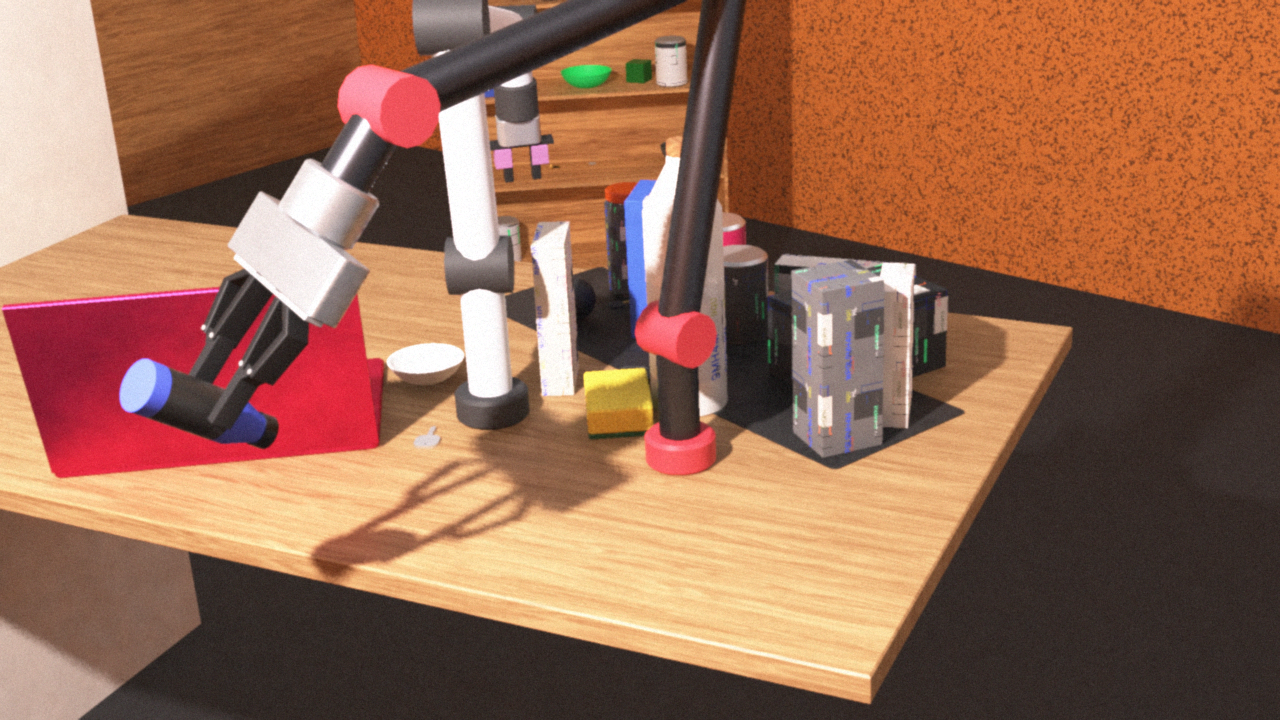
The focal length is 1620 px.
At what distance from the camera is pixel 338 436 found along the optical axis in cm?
178.3

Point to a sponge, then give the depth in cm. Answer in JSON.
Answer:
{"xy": [618, 403], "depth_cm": 179.8}

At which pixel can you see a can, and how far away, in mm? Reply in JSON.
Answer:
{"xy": [745, 294], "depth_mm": 1992}

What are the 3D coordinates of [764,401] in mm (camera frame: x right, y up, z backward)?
(144, -48, -1865)

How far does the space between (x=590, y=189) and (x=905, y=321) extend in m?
2.450

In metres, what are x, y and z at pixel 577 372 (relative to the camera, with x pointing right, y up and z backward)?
(-0.076, -0.015, -1.964)

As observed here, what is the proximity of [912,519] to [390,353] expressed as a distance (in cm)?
76.1

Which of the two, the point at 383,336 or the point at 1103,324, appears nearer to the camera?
the point at 383,336

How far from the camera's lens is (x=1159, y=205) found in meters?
4.091

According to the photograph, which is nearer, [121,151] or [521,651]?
[521,651]

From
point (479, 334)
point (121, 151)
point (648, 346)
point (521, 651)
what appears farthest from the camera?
point (121, 151)

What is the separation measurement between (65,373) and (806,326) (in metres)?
0.776

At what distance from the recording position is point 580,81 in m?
3.848

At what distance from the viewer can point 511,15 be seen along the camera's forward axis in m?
2.007

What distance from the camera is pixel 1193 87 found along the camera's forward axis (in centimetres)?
393.1

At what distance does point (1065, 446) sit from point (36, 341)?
238.8cm

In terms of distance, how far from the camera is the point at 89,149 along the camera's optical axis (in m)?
2.574

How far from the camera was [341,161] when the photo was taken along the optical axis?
1.297 meters

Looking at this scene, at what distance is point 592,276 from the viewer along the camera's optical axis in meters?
2.278
